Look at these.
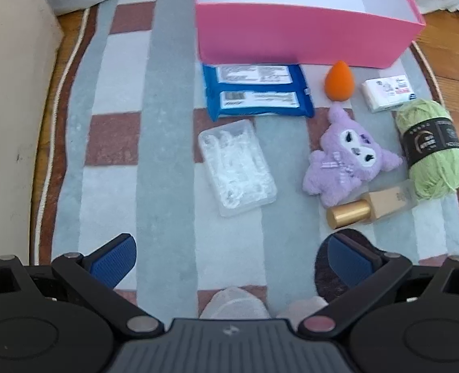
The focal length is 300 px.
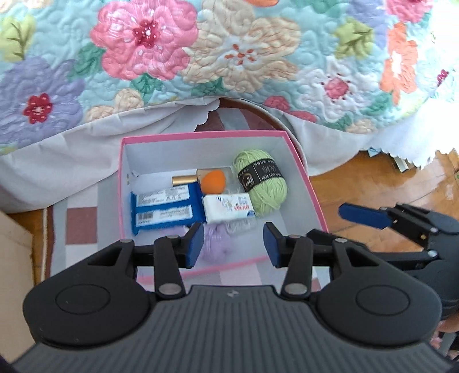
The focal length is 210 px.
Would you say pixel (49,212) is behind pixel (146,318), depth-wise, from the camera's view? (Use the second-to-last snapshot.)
yes
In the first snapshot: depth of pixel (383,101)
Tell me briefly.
Maybe 35.4 cm.
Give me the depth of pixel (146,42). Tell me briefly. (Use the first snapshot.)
Estimated at 37.8 cm.
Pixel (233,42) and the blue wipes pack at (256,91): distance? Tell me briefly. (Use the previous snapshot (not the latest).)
Around 6.8 cm.
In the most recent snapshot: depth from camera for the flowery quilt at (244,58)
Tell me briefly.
Somewhere near 25.5 cm.
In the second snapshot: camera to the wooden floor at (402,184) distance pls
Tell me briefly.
Roughly 65.2 cm from the viewpoint.
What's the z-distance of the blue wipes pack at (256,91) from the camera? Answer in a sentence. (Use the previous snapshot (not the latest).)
It's roughly 34.5 cm from the lens.
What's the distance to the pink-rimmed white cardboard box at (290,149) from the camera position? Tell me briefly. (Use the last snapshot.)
Close to 37.8 cm.
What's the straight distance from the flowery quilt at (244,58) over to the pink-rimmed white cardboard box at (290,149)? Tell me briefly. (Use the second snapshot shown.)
Looks like 18.6 cm.
